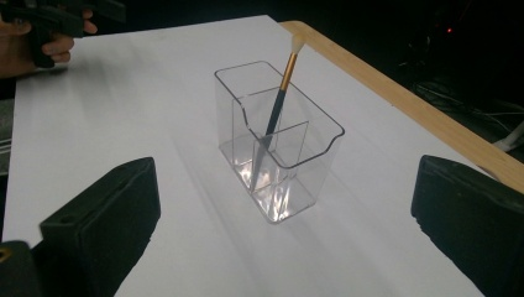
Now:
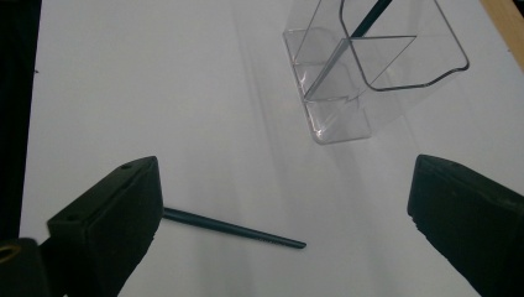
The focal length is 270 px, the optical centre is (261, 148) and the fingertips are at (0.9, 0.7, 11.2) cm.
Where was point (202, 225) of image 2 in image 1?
out of view
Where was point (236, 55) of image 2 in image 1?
[184, 174]
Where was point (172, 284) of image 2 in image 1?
out of view
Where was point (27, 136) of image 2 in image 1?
out of view
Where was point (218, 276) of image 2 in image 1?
out of view
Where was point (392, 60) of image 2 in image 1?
[302, 140]
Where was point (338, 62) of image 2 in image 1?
[265, 155]
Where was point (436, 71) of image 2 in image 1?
[327, 141]
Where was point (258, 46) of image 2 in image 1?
[201, 162]
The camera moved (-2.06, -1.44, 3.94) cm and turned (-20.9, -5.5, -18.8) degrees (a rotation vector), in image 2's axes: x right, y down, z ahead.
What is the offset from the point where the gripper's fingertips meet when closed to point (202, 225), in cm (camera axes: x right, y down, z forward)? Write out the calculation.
Same point in image 1: out of view, so can't triangulate
Depth ≈ 19.0 cm
Right of the camera = (x − centre x) × depth ÷ focal length = (202 − 261) × 19.0 ÷ 270 = -4.2 cm
Down from the camera = (y − centre y) × depth ÷ focal length = (225 − 148) × 19.0 ÷ 270 = 5.4 cm
From the fingertips = (right, down, depth) − fingertips = (-4.2, 5.4, 19.0) − (0.9, 0.7, 11.2) = (-5.1, 4.7, 7.8) cm
Between the fingers? no
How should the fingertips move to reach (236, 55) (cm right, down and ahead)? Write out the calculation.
Same point in image 1: (184, 174)
Lens distortion: small
Without the rotation = (184, 174) rotated by (20.9, 5.5, 18.8) degrees = (220, 53)
Disparity in x = 220 − 236 = -16 px
Pixels from centre = 220 − 261 = -41 px
Depth = (focal length × move right − pixels from centre × move ahead) ÷ disparity = (270 × (-2.06) − (-41) × 3.94) ÷ (-16) = (-556.2 − (-161.54)) ÷ (-16) = -394.66 ÷ (-16) = 24.7 cm
Right of the camera = (x − centre x) × depth ÷ focal length = (236 − 261) × 24.7 ÷ 270 = -2.3 cm
Down from the camera = (y − centre y) × depth ÷ focal length = (55 − 148) × 24.7 ÷ 270 = -8.5 cm
From the fingertips = (right, down, depth) − fingertips = (-2.3, -8.5, 24.7) − (0.9, 0.7, 11.2) = (-3.2, -9.2, 13.5) cm
Between the fingers? no
